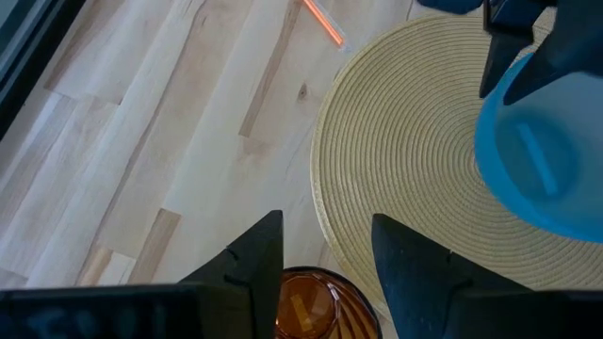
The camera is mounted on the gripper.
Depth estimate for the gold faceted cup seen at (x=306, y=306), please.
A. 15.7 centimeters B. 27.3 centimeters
B.
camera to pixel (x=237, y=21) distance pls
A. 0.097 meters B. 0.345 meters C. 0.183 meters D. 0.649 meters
B.
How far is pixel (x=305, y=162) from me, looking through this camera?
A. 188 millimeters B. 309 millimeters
B.
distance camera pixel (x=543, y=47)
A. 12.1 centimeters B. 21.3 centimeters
B.
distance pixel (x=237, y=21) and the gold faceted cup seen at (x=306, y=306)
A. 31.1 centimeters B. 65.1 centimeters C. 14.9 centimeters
A.
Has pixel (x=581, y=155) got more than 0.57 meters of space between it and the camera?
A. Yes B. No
B.
